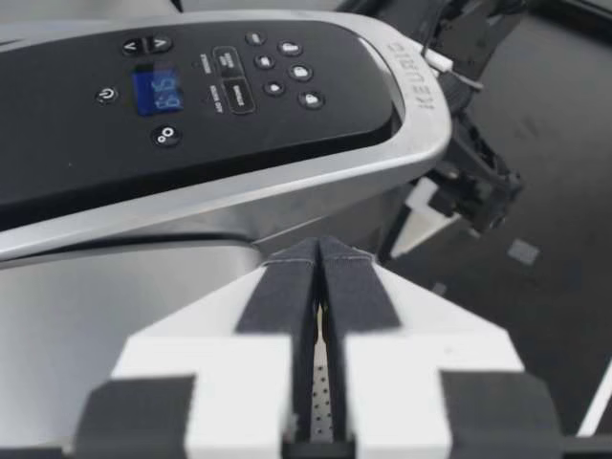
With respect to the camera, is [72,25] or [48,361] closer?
[48,361]

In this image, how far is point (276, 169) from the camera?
23.1cm

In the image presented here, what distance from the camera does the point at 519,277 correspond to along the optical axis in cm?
54.5

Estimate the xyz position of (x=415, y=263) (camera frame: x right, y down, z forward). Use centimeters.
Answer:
(8.2, 3.4, 55.6)

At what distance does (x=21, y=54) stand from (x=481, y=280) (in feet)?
1.36

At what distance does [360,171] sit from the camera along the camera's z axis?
239 mm

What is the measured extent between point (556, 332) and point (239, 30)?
384 millimetres

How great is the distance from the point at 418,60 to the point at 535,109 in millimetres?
411

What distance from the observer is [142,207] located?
0.713 feet

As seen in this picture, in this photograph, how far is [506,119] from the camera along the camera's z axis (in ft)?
2.11

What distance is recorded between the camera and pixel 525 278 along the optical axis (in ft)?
1.78

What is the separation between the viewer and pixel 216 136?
0.23 metres

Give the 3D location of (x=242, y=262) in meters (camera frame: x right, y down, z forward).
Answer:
(-0.031, 0.014, 0.232)

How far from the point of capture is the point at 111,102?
235 millimetres

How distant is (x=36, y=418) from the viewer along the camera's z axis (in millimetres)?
199

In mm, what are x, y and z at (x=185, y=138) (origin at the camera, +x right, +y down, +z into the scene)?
(-53, -33, 229)

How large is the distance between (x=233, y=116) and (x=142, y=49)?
53mm

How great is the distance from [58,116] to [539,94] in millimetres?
553

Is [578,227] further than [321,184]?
Yes

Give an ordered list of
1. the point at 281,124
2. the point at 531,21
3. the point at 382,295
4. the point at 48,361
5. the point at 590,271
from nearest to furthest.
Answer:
the point at 382,295, the point at 48,361, the point at 281,124, the point at 590,271, the point at 531,21

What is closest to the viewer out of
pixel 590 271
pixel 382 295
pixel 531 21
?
pixel 382 295

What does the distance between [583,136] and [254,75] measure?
479mm
